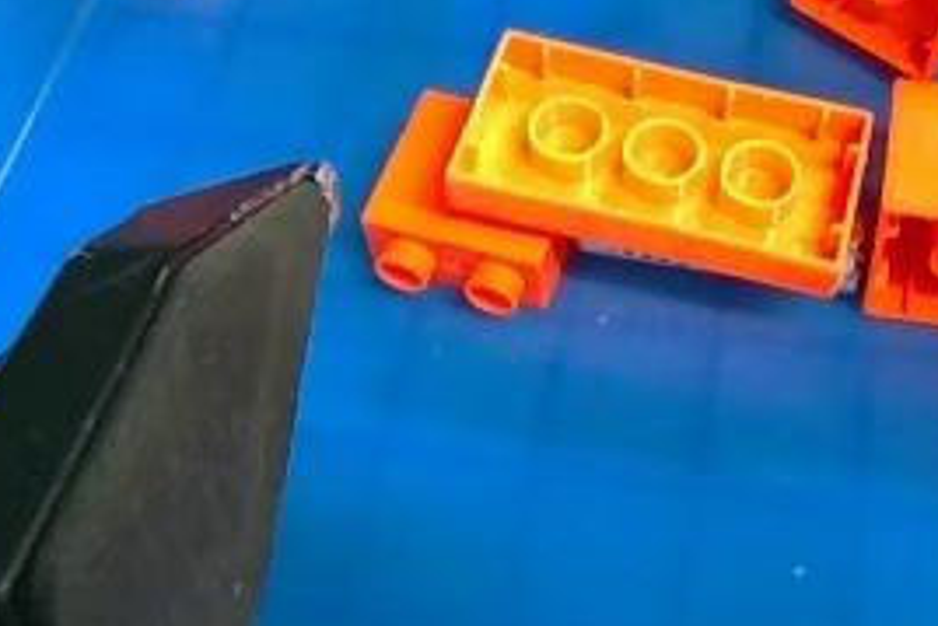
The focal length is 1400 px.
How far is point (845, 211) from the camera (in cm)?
20.5
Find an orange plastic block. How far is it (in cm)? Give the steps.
Pixel: (652, 159)
Edge pixels: (470, 119), (855, 206)
Apparent size = sqrt((855 - 470)^2 + (206 - 119)^2) = 395 px
Real size ≈ 5.9 cm
Distance from the camera = focal length * real size / apparent size = 1400 * 5.9 / 395 = 20.9 cm
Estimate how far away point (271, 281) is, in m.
0.089
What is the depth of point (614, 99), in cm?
21.6
